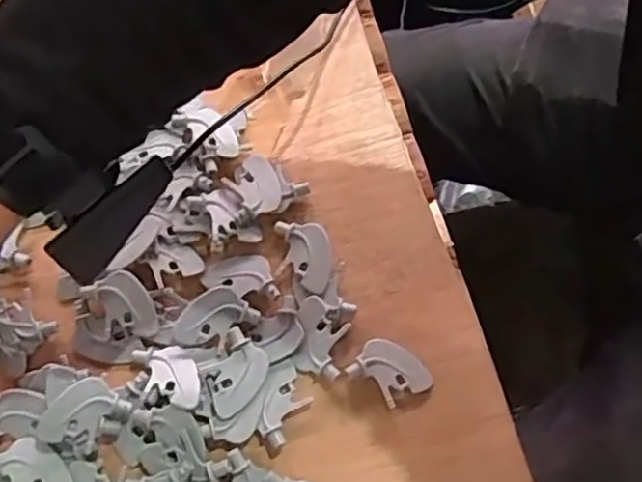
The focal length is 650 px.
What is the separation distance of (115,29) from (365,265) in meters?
0.212

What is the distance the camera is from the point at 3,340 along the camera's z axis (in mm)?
374

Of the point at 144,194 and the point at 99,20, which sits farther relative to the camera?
the point at 144,194

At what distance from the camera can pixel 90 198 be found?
30.4 centimetres

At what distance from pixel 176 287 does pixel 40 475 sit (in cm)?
12.7

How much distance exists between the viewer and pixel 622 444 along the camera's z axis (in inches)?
18.21

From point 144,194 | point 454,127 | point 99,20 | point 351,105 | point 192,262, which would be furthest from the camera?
point 454,127

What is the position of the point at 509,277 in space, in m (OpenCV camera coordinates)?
(0.199, 0.039, 0.702)

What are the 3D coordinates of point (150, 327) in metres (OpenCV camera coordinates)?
(-0.101, 0.051, 0.381)

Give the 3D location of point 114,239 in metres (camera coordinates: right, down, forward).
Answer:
(-0.101, -0.001, 0.314)

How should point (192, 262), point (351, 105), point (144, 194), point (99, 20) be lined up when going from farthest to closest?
point (351, 105) > point (192, 262) > point (144, 194) > point (99, 20)

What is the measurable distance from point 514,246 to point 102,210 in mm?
504

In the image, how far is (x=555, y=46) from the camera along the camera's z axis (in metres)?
0.536

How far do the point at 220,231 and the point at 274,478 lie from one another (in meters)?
0.148

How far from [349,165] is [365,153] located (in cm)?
1.5

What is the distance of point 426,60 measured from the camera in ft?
1.829

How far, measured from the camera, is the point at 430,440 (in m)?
0.378

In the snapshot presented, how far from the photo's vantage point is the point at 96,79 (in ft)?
0.867

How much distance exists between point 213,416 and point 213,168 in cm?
15.3

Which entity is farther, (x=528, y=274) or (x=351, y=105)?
(x=528, y=274)

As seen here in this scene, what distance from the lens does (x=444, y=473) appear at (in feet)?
1.221

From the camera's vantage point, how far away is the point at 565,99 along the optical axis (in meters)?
0.536
